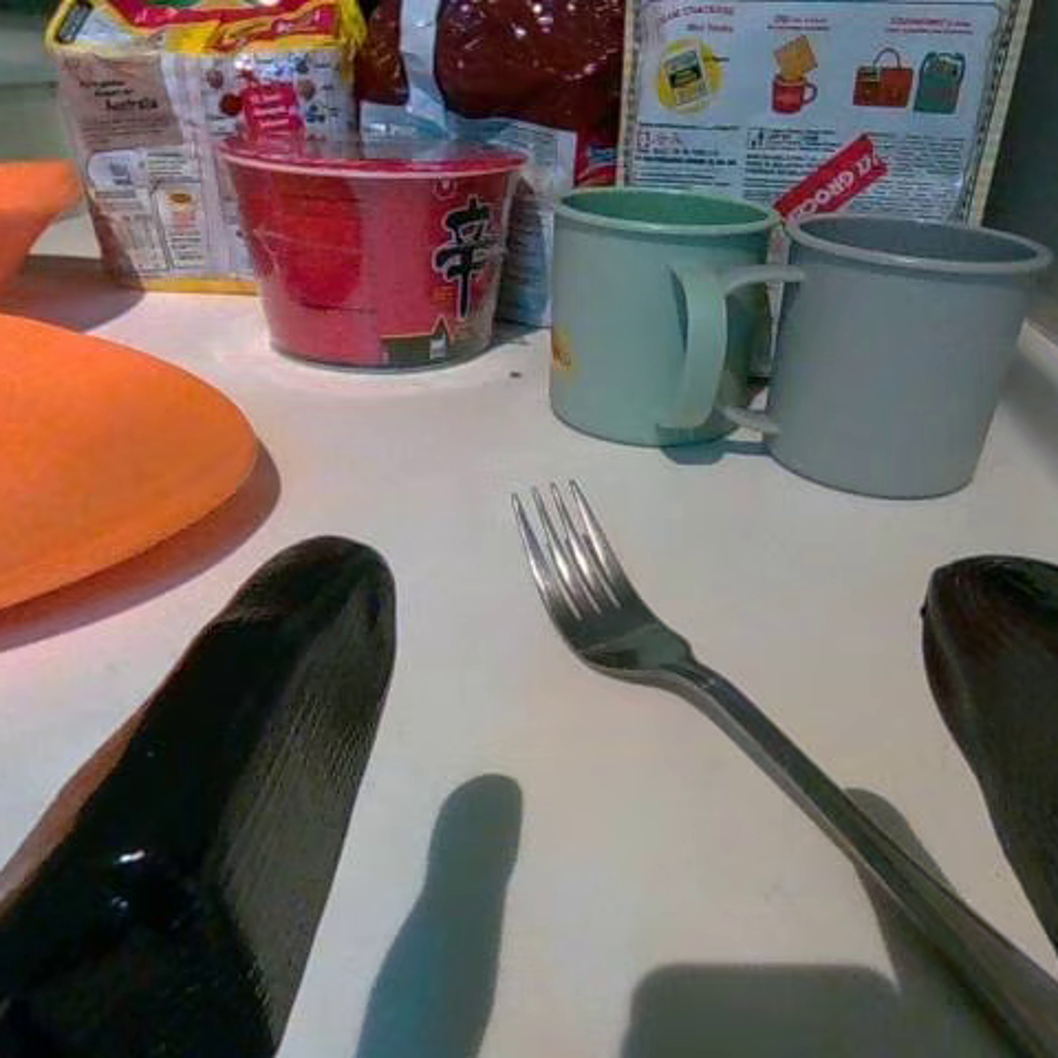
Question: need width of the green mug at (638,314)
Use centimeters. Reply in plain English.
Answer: To grasp the green mug at (638,314), the gripper must open about 8.2 cm.

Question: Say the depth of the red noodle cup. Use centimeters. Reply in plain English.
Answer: The range from the camera to the red noodle cup is 36.3 cm.

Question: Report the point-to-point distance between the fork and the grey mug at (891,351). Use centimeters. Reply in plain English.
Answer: In the real scene, the fork and the grey mug at (891,351) are separated by 13.5 cm, point to point.

